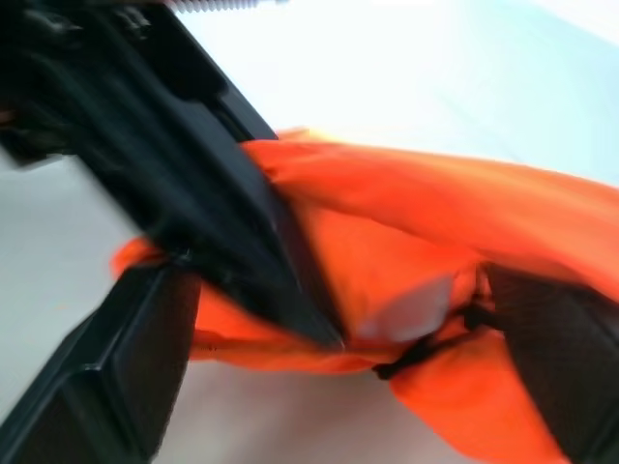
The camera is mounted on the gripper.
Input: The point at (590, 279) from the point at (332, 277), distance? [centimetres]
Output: It's about 5.0 cm.
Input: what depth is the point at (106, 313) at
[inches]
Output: 2.5 in from the camera.
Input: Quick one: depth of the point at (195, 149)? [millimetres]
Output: Roughly 74 mm.
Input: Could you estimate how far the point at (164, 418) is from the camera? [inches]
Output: Roughly 2.8 in.
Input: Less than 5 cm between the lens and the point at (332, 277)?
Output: no
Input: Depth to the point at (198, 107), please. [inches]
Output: The camera is 3.1 in from the point at (198, 107).
